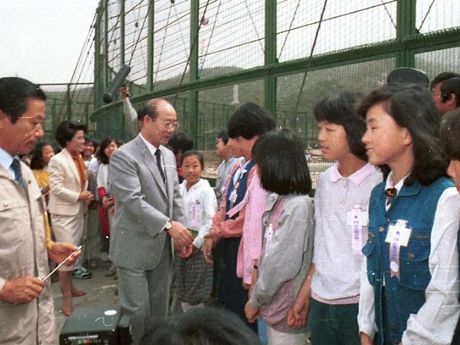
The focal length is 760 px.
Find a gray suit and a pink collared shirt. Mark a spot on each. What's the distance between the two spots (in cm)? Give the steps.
Gray suit: pixel (143, 229), depth: about 356.6 cm
Pink collared shirt: pixel (252, 229), depth: about 313.1 cm
Offset in the image plane: about 50.5 cm
Depth offset = 356.6 - 313.1 = 43.5 cm
Total distance = sqrt(offset in the image plane^2 + depth offset^2) = sqrt(50.5^2 + 43.5^2) = 66.7 cm
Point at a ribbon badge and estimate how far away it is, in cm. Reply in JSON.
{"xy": [396, 243], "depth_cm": 226.4}
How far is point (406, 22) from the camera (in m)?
2.28
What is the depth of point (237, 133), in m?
3.30
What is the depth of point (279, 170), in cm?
287.3
